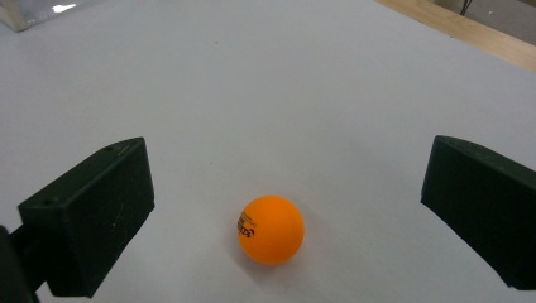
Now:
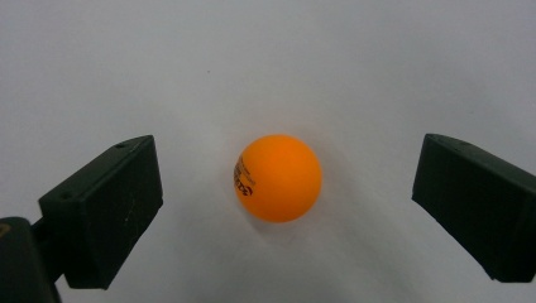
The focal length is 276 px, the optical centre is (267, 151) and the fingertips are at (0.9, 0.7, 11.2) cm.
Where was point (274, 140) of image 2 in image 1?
[269, 198]
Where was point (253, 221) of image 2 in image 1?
[252, 275]
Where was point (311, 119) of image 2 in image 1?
[292, 190]
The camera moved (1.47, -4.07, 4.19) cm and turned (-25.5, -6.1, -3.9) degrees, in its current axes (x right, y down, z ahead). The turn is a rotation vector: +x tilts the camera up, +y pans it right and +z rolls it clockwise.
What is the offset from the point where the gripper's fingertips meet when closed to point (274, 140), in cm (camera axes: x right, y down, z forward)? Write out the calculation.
Same point in image 1: (269, 198)
Lens distortion: small
Corrected for the turn = (269, 198) rotated by (25.5, 6.1, 3.9) degrees = (300, 74)
Parallax in y = 74 - 140 = -66 px
Pixels from centre = 74 - 151 = -77 px
Depth = (focal length * move down - pixels from centre * move ahead) / parallax = (276 * (-4.07) - (-77) * 4.19) / (-66) = (-1123.32 - (-322.63)) / (-66) = -800.69 / (-66) = 12.1 cm
Right of the camera = (x - centre x) * depth / focal length = (274 - 267) * 12.1 / 276 = 0.3 cm
Down from the camera = (y - centre y) * depth / focal length = (140 - 151) * 12.1 / 276 = -0.5 cm
From the fingertips = (right, down, depth) - fingertips = (0.3, -0.5, 12.1) - (0.9, 0.7, 11.2) = (-0.6, -1.2, 0.9) cm
If I closed now, would that point be between the fingertips? maybe
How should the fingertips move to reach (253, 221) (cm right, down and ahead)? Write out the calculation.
Same point in image 1: (252, 275)
Lens distortion: small
Corrected for the turn = (252, 275) rotated by (25.5, 6.1, 3.9) degrees = (278, 144)
Parallax in y = 144 - 221 = -77 px
Pixels from centre = 144 - 151 = -7 px
Depth = (focal length * move down - pixels from centre * move ahead) / parallax = (276 * (-4.07) - (-7) * 4.19) / (-77) = (-1123.32 - (-29.33)) / (-77) = -1093.99 / (-77) = 14.2 cm
Right of the camera = (x - centre x) * depth / focal length = (253 - 267) * 14.2 / 276 = -0.7 cm
Down from the camera = (y - centre y) * depth / focal length = (221 - 151) * 14.2 / 276 = 3.6 cm
From the fingertips = (right, down, depth) - fingertips = (-0.7, 3.6, 14.2) - (0.9, 0.7, 11.2) = (-1.6, 2.9, 3.0) cm
If I closed now, would that point be between the fingertips? no
